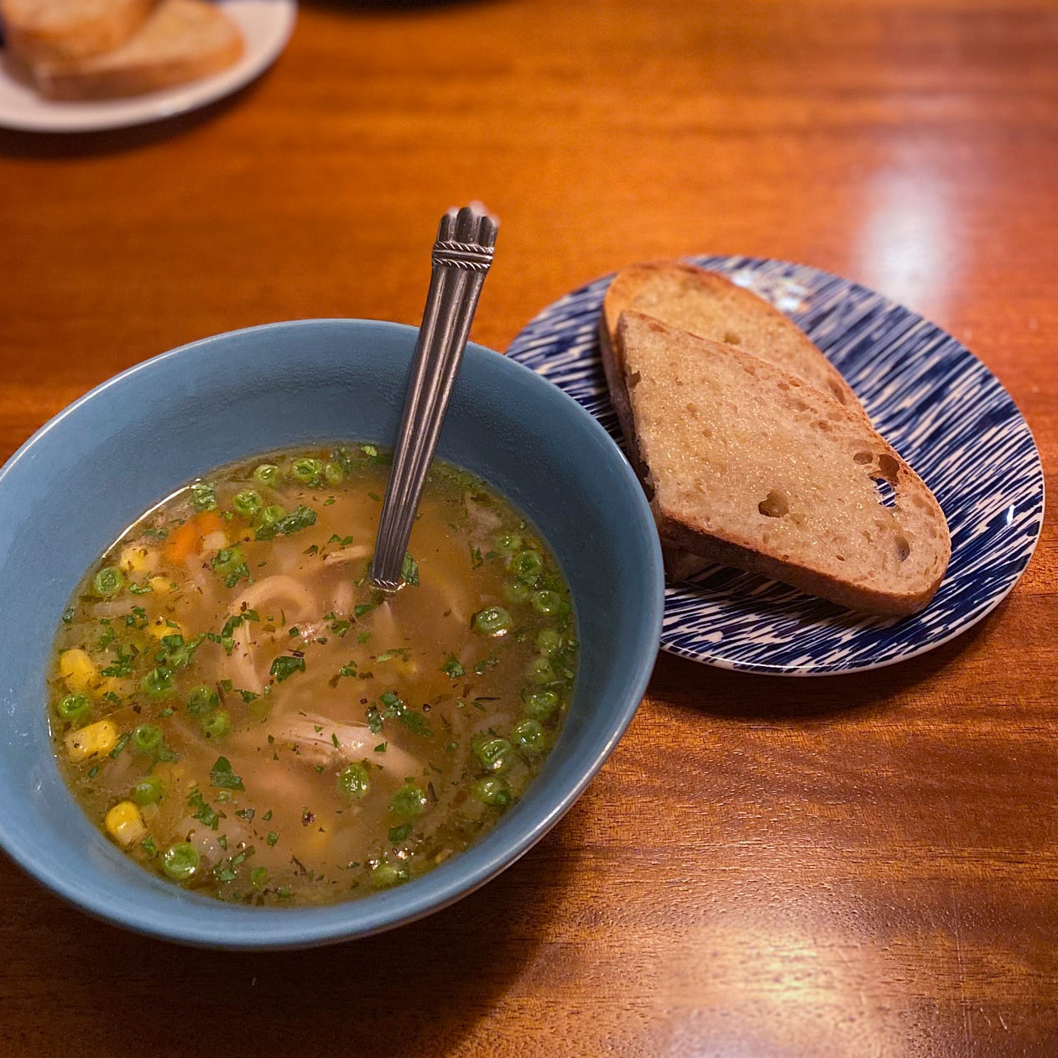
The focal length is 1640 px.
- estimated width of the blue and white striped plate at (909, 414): 14 centimetres.
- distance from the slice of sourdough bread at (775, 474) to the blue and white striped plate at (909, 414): 5 centimetres.
